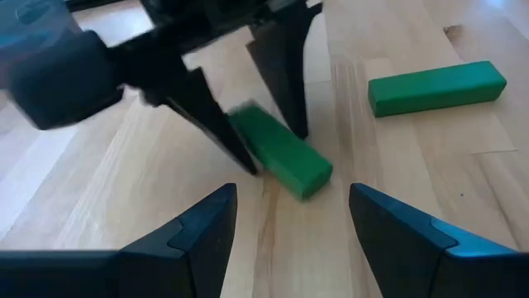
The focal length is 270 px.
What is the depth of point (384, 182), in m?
0.151
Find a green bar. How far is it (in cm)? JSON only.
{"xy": [471, 83], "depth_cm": 16.2}
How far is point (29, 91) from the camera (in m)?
0.096
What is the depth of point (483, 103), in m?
0.169
